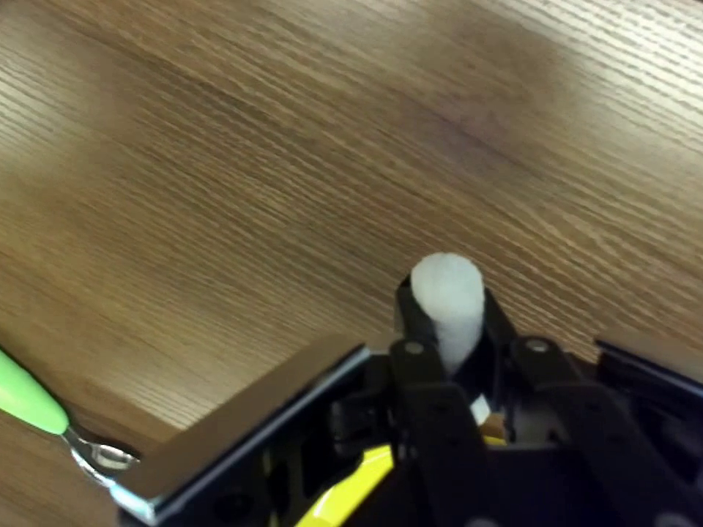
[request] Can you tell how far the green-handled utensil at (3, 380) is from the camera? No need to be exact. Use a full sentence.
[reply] Relative to the camera, the green-handled utensil at (3, 380) sits at a depth of 265 mm.
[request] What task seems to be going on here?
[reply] A gripper seems to be holding an object with a rounded white end above a wooden surface.
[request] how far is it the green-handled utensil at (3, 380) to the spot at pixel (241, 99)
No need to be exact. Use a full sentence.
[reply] The green-handled utensil at (3, 380) and the spot at pixel (241, 99) are 181 mm apart.
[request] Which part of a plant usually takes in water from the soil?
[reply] The roots
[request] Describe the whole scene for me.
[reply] The view looks down on a brown wood-grain surface that is mostly bare. A dark gripper reaches in from the bottom with something white and rounded between its jaws, and a bit of bright yellow shows below. At the lower left is a utensil with a light green handle and a shiny metal end.
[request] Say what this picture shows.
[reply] It shows a black gripper holding something with a rounded white tip over a brown wood-grain surface, with a green-handled metal utensil at the left edge.
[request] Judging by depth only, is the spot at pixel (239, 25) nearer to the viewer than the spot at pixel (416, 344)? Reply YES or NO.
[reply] NO.
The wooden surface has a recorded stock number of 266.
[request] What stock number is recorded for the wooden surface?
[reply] The recorded stock number is 266.
